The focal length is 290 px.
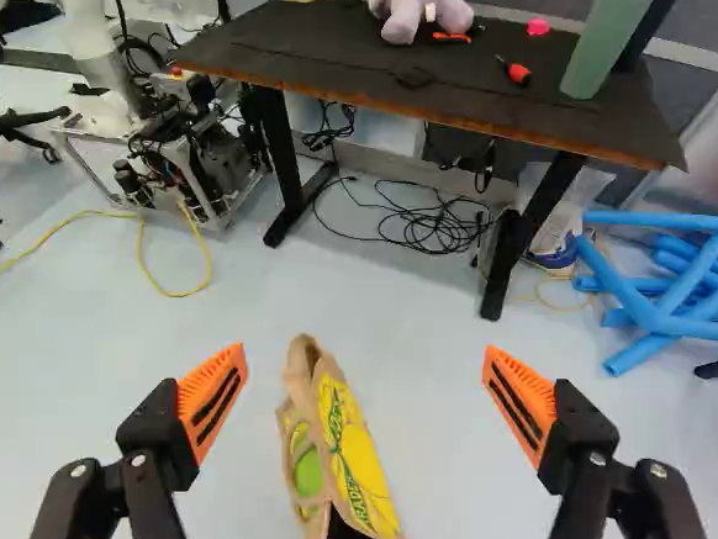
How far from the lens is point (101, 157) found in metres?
1.187

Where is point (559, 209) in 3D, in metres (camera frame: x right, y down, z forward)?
(0.670, -0.199, 0.984)

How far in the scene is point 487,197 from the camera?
137.1 centimetres

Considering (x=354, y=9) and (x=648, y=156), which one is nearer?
(x=648, y=156)

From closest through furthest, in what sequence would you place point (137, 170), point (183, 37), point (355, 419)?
point (355, 419), point (183, 37), point (137, 170)

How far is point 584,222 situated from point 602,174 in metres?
0.380

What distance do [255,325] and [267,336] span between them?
61mm

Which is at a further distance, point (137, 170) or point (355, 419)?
point (137, 170)

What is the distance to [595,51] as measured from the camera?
1.816 ft

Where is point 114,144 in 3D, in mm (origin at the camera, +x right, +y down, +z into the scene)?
(-863, -438, 1083)

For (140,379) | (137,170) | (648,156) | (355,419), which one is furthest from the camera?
(137,170)

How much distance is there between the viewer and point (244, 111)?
48.67 inches

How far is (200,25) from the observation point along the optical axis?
106.0 cm

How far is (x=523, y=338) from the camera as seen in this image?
3.187 feet

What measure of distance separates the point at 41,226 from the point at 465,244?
1.840 meters

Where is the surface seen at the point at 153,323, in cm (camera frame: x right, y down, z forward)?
(-70.1, 18.8, 101.5)

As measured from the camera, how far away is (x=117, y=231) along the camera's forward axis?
1.282 meters

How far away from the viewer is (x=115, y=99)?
2.888 feet

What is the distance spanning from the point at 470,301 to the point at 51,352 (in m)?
1.429

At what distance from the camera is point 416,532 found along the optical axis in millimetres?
666

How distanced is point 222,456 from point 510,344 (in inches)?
36.53

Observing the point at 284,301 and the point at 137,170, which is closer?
the point at 284,301

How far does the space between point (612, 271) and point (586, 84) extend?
0.695m
